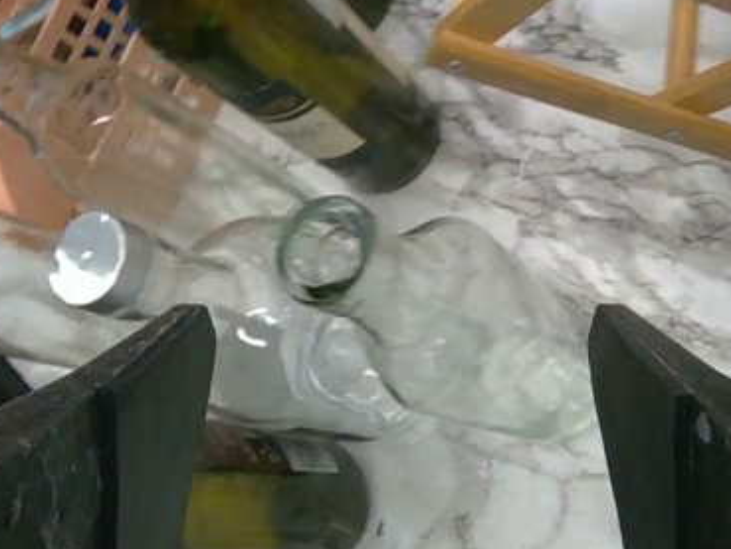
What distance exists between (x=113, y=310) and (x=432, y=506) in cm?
23.3

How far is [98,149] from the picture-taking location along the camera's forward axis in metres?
0.372

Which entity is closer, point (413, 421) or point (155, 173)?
point (155, 173)

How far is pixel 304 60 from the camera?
0.384m

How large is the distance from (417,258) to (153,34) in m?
0.184

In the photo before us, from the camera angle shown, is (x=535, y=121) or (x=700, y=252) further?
(x=535, y=121)

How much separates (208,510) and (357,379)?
0.090 metres

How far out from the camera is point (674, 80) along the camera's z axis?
1.173 feet

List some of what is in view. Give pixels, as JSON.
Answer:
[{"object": "clear bottle", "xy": [462, 326]}]

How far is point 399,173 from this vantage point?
1.628ft

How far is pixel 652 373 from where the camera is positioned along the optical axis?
0.106m

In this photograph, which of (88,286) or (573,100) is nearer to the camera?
(88,286)

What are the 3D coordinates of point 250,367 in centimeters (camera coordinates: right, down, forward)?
(-4.7, 3.9, 37.0)

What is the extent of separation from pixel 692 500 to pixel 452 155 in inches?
16.70

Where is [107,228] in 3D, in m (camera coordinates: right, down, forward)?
(-0.084, -0.015, 0.290)

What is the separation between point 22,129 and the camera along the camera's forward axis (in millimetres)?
351

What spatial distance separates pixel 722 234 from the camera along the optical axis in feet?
1.387

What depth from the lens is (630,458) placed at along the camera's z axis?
0.391 ft
